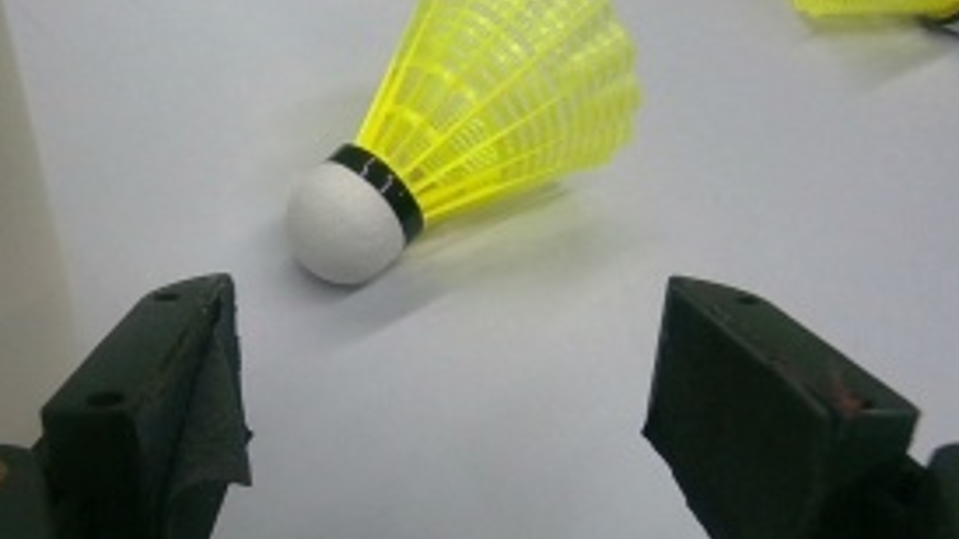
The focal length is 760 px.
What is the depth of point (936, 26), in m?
0.315
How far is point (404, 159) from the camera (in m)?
0.164
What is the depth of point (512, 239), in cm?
19.7
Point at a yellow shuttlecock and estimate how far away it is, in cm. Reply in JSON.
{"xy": [509, 92], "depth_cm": 16.3}
